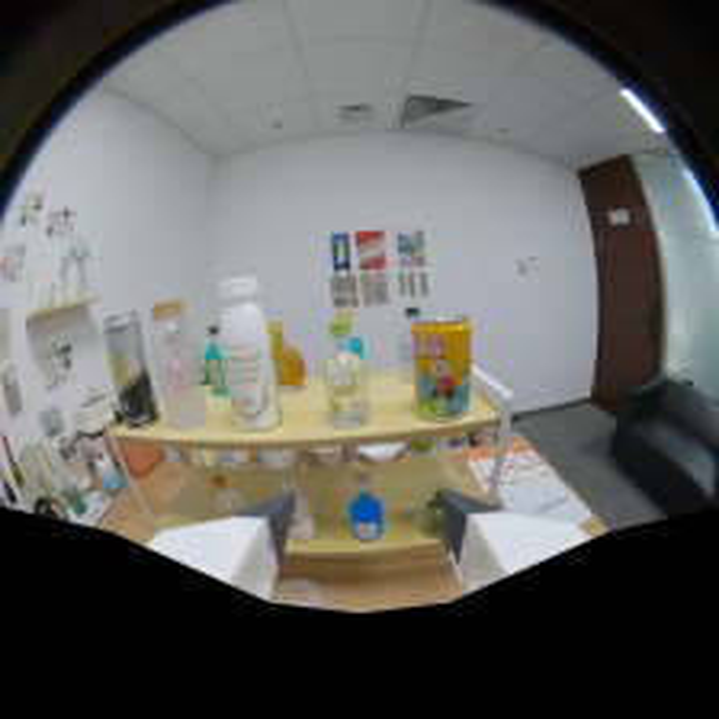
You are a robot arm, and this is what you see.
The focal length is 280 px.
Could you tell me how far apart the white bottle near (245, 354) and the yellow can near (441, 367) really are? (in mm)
175 millimetres
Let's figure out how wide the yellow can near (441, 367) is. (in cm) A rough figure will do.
5 centimetres
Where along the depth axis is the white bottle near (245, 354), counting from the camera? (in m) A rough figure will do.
0.24 metres
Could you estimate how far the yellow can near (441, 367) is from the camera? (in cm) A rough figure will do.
24 centimetres
